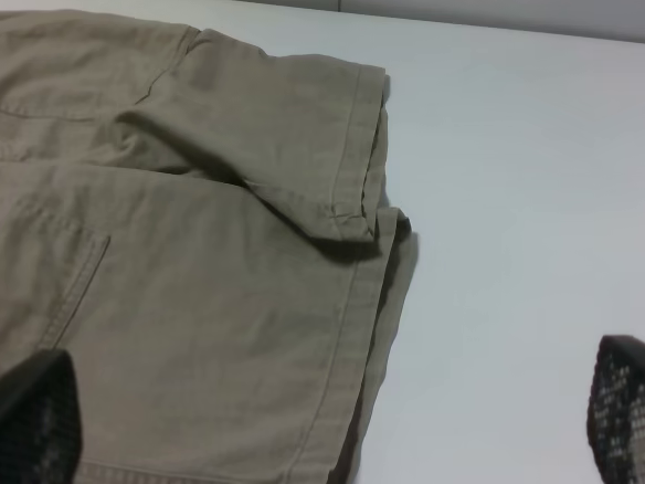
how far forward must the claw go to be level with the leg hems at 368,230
Approximately 30.2 cm.
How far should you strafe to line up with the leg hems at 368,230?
4.2 cm right.
